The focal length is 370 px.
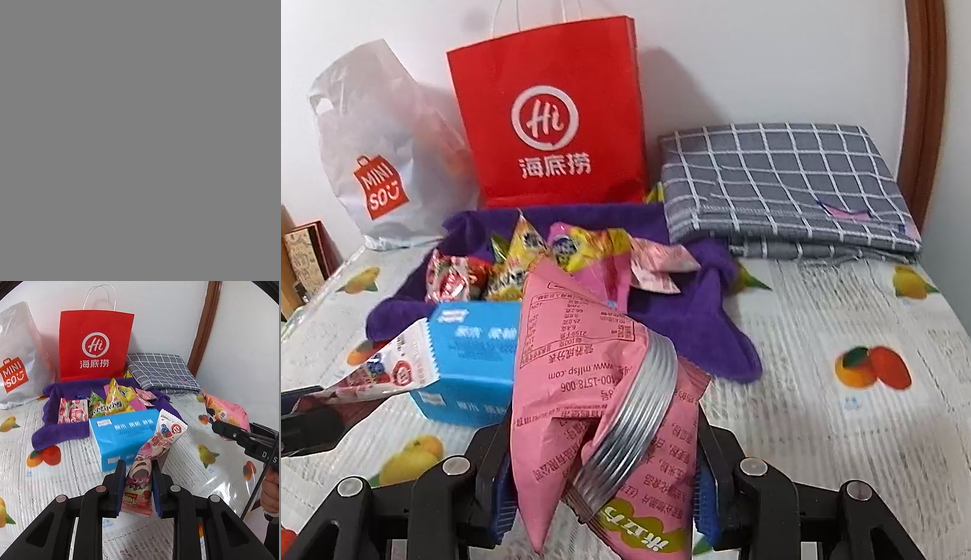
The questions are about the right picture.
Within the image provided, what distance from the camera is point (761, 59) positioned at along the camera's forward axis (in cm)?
45.2

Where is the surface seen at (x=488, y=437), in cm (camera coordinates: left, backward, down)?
(3.7, -8.6, 4.2)

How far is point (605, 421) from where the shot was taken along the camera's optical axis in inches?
3.14

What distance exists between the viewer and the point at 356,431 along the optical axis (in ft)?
0.794

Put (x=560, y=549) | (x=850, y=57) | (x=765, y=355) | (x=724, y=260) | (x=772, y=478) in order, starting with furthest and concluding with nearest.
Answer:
(x=850, y=57) → (x=724, y=260) → (x=765, y=355) → (x=560, y=549) → (x=772, y=478)

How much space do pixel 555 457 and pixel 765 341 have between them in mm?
266

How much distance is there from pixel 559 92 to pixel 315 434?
0.408 m

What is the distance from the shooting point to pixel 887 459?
0.632ft

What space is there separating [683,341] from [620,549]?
0.704 ft

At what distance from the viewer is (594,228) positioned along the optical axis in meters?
0.468

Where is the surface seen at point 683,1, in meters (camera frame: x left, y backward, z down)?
(-0.089, -0.414, -0.406)

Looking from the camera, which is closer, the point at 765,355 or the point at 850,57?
the point at 765,355

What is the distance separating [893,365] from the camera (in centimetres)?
26.0

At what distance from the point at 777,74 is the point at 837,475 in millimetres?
526

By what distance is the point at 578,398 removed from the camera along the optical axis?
0.083 metres

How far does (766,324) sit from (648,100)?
37.7 cm

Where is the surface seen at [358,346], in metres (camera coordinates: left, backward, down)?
(0.305, -0.333, 0.071)

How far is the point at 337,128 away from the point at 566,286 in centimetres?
49.2

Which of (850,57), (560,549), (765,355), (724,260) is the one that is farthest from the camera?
(850,57)

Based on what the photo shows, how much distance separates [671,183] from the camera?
43.3cm

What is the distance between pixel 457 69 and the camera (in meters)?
0.370

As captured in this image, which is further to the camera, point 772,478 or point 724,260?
point 724,260

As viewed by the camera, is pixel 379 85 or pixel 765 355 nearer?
pixel 765 355
